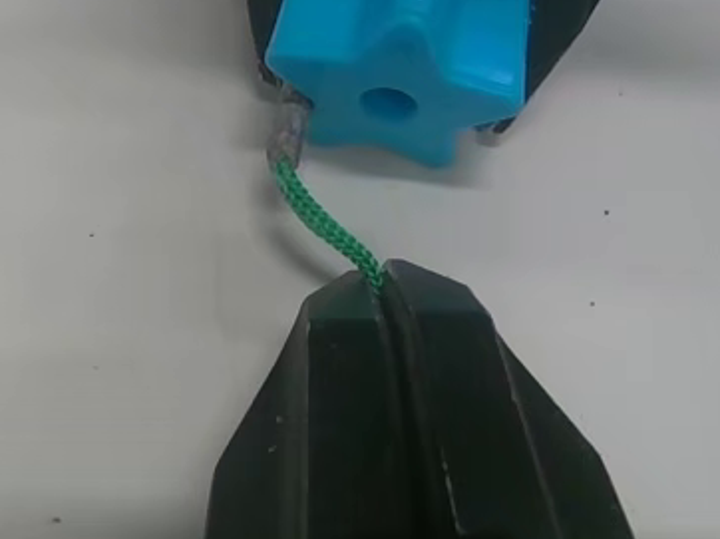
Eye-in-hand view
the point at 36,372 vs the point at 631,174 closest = the point at 36,372
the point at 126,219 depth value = 0.110 metres
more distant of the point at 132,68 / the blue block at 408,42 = the point at 132,68
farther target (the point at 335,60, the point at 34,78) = the point at 34,78
